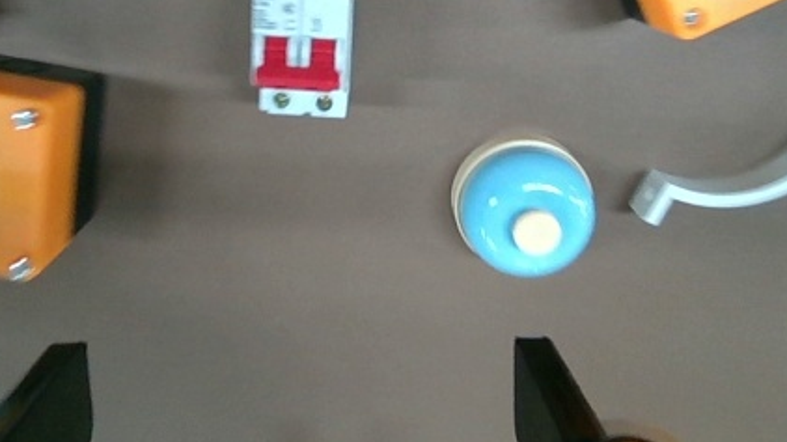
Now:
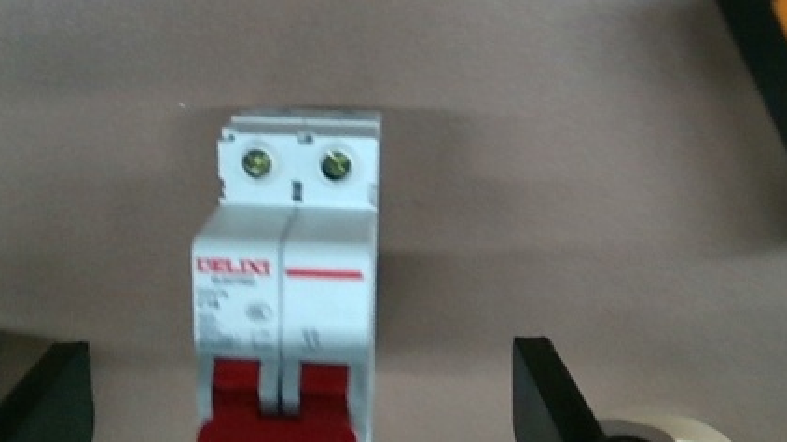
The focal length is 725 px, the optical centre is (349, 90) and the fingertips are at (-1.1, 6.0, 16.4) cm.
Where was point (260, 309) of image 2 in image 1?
[290, 7]
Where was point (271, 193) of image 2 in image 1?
out of view
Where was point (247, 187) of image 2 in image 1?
out of view
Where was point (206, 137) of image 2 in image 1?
out of view
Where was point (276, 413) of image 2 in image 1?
[297, 64]
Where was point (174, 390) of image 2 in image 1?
[219, 113]
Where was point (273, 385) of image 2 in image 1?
[295, 50]
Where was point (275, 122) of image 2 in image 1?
out of view
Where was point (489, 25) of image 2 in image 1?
out of view
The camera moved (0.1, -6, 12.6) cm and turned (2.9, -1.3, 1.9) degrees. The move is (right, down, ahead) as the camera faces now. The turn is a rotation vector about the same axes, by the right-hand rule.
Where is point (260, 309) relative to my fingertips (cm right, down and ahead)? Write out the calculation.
Match in image 1: (290, 7)
Lens distortion: small
Corrected for the turn = (290, 7) rotated by (-2.9, 1.3, -1.9) degrees = (305, 46)
Parallax in y = 46 - 309 = -263 px
Pixels from centre = 46 - 90 = -44 px
Depth = (focal length * move down - pixels from centre * move ahead) / parallax = (725 * (-6) - (-44) * 12.6) / (-263) = (-4350 - (-554.4)) / (-263) = -3795.6 / (-263) = 14.4 cm
Right of the camera = (x - centre x) * depth / focal length = (260 - 349) * 14.4 / 725 = -1.8 cm
Down from the camera = (y - centre y) * depth / focal length = (309 - 90) * 14.4 / 725 = 4.3 cm
Offset = (right, down, depth) - fingertips = (-1.8, 4.3, 14.4) - (-1.1, 6.0, 16.4) = (-0.7, -1.7, -2.0) cm
Between the fingers? no
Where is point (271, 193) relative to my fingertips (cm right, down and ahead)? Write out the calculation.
Match in image 1: out of view, so can't triangulate
Estimated depth: about 16.2 cm
Right of the camera = (x - centre x) * depth / focal length = (271 - 349) * 16.2 / 725 = -1.7 cm
Down from the camera = (y - centre y) * depth / focal length = (193 - 90) * 16.2 / 725 = 2.3 cm
Offset = (right, down, depth) - fingertips = (-1.7, 2.3, 16.2) - (-1.1, 6.0, 16.4) = (-0.6, -3.7, -0.2) cm
Between the fingers? no
